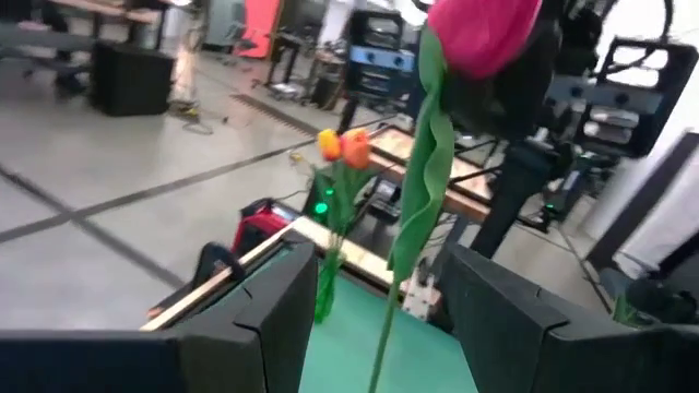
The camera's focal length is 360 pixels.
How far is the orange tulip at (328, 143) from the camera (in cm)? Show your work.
True size ~ 4.5 cm
Edge pixels: (325, 129), (333, 160)
Apparent size = sqrt((333 - 325)**2 + (160 - 129)**2) = 32 px
Distance = focal length * true size / apparent size = 360 * 4.5 / 32 = 50.6 cm
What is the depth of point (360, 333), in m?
0.622
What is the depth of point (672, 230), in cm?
289.7
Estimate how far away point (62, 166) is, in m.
2.187
